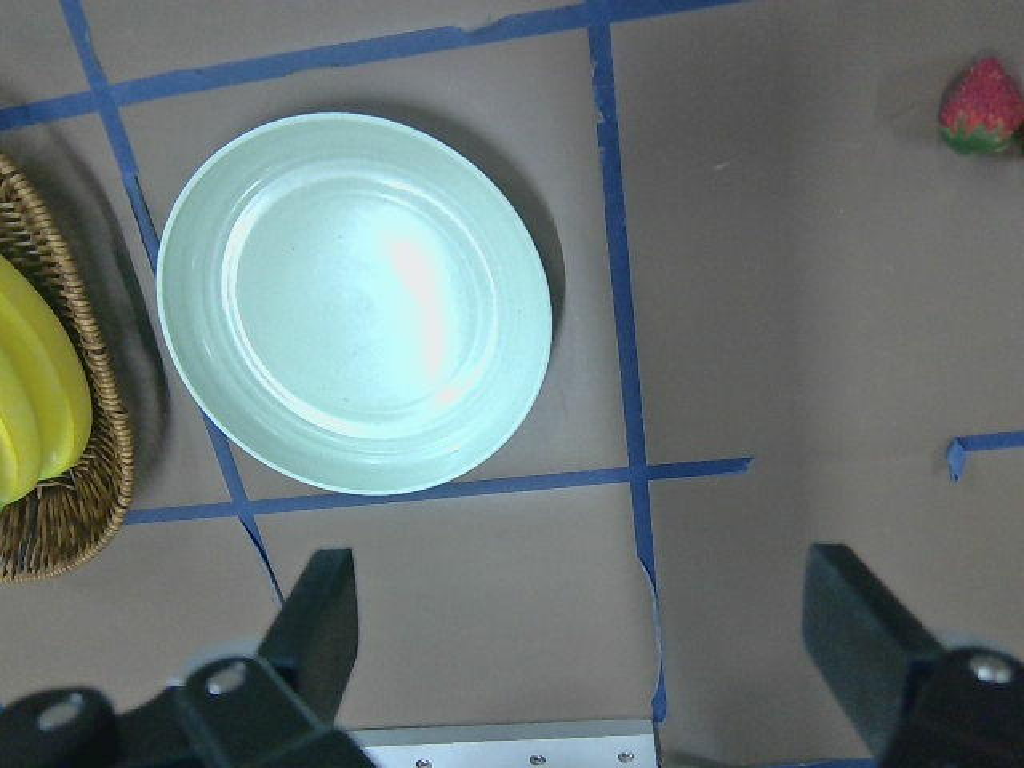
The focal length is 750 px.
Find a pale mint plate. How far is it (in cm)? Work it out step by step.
Pixel: (354, 296)
Opposite edges: (210, 159), (498, 447)
Size in the image = √((498 − 210)² + (447 − 159)²) = 407 px
Physical size ≈ 19.6 cm
Distance = focal length × physical size / size in the image = 750 × 19.6 / 407 = 36.1 cm
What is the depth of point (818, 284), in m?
0.370
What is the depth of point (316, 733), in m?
0.081
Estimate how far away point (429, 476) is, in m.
0.406
